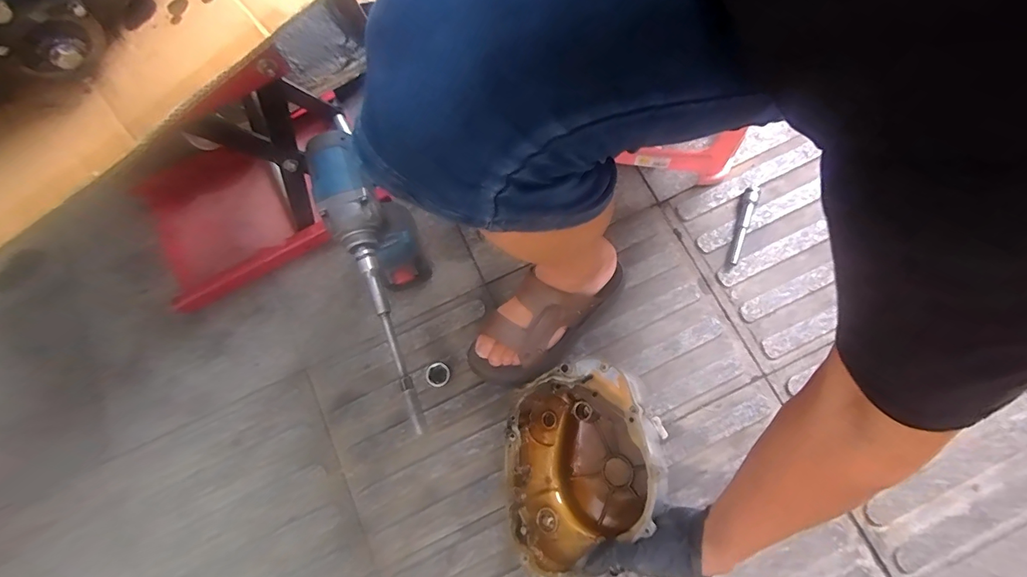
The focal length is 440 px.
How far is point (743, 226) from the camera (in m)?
0.67
